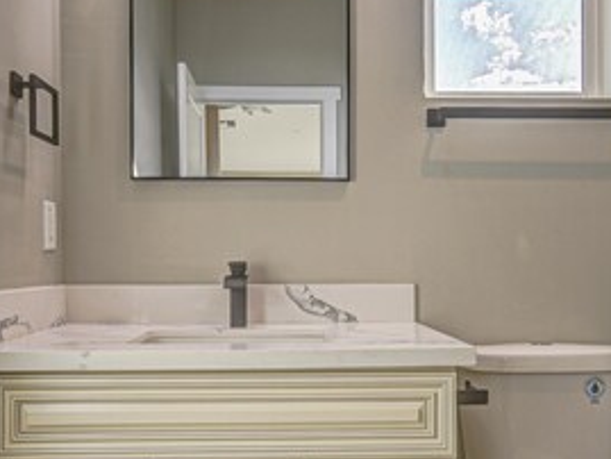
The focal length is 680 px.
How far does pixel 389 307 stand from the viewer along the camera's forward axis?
1.79 metres

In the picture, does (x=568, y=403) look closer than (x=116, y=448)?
No

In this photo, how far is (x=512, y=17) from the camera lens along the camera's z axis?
1.91 m

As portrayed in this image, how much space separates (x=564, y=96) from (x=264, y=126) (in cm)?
83

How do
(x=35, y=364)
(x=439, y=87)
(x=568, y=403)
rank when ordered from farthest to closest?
(x=439, y=87)
(x=568, y=403)
(x=35, y=364)

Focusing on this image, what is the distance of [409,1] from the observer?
1.82 metres

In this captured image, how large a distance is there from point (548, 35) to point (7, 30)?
1.40 m

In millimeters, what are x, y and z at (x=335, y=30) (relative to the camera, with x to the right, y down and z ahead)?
(83, -529, 1813)

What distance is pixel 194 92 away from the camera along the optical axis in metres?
1.83

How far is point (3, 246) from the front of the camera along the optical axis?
1394 mm

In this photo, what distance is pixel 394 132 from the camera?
5.97 feet

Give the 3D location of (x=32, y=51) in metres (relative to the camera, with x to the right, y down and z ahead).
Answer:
(-0.61, -0.40, 1.58)

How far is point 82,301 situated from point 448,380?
100 centimetres

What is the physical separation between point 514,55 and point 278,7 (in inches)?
26.6

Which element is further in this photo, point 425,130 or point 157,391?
point 425,130

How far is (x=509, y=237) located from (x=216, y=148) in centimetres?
82

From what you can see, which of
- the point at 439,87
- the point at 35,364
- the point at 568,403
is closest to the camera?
the point at 35,364

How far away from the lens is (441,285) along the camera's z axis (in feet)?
5.94

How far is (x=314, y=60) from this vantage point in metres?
1.81

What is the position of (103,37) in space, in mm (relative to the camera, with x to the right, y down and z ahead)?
(-525, -502, 1815)

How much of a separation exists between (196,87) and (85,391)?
89cm

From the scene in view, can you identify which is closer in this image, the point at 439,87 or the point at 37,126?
the point at 37,126

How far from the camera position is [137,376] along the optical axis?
1.25 metres
